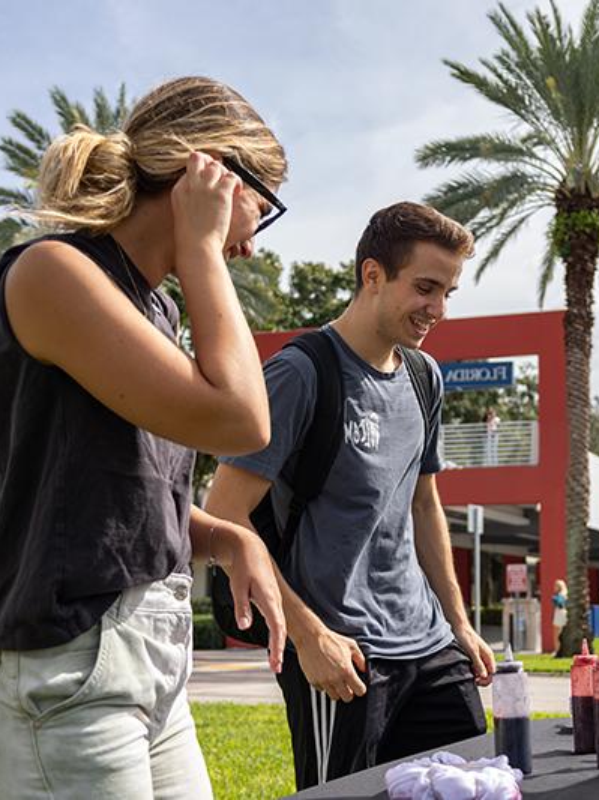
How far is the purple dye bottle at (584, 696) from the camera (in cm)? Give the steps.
Edge pixels: (582, 640), (582, 754)
Actual span ≈ 26.3 cm
Span in the image = 754 − 640 = 114 px
Focal length ≈ 1170 px
Depth = focal length × actual span ÷ span in the image = 1170 × 26.3 ÷ 114 = 269.9 cm
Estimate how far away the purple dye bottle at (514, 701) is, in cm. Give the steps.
Edge pixels: (508, 643), (514, 767)
Actual span ≈ 26.4 cm
Span in the image = √((514 − 508)² + (767 − 643)²) = 124 px
Depth = focal length × actual span ÷ span in the image = 1170 × 26.4 ÷ 124 = 249.1 cm
